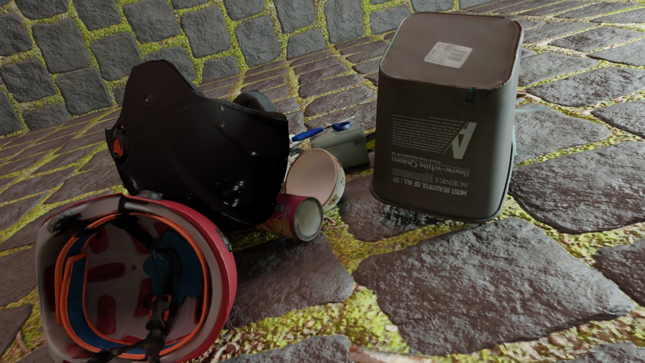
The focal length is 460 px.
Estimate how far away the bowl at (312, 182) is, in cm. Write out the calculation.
Edges: (290, 165), (344, 191)
Real size ~ 10.2 cm
Size in pixels = sqrt((344 - 290)**2 + (191 - 165)**2) = 60 px
Depth = focal length * real size / size in pixels = 460 * 10.2 / 60 = 78.2 cm
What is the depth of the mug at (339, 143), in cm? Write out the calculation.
Edges: (311, 147), (364, 133)
Real size ~ 10.8 cm
Size in pixels = sqrt((364 - 311)**2 + (147 - 133)**2) = 55 px
Depth = focal length * real size / size in pixels = 460 * 10.8 / 55 = 90.3 cm
